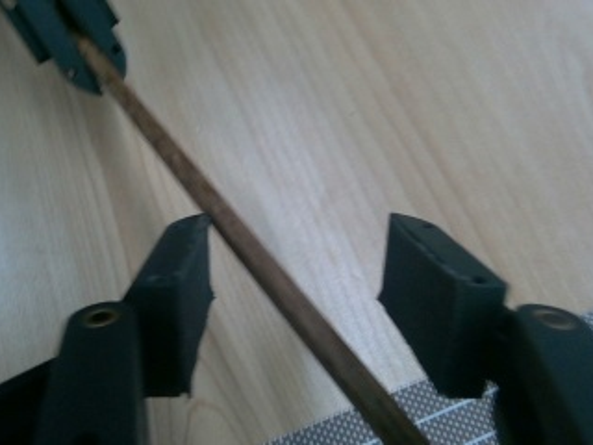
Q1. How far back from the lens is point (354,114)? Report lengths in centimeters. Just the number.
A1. 19.2

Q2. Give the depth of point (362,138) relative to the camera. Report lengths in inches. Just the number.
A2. 7.4

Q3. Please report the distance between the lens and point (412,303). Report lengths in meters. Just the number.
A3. 0.090

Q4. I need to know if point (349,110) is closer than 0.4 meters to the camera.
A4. Yes.

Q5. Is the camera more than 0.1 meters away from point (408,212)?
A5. Yes.

